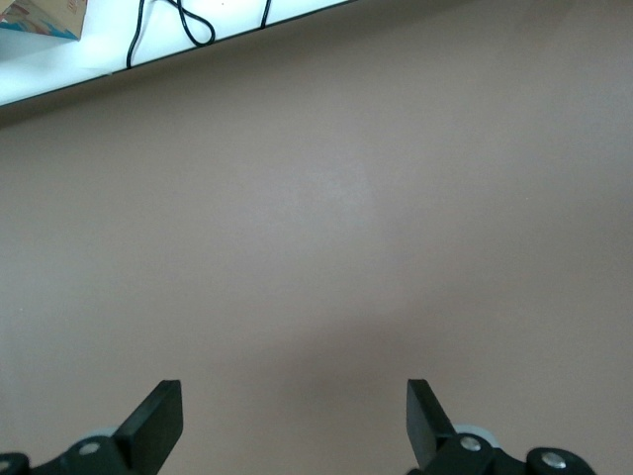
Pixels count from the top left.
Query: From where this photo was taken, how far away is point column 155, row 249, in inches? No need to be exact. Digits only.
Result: 23
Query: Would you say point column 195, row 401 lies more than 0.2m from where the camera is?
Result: yes
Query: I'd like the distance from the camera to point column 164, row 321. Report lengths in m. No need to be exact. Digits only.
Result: 0.59
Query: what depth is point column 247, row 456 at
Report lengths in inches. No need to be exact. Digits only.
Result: 23
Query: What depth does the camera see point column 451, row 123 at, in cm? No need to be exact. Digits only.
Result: 58
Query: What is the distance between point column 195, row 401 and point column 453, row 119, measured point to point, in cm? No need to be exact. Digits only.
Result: 58
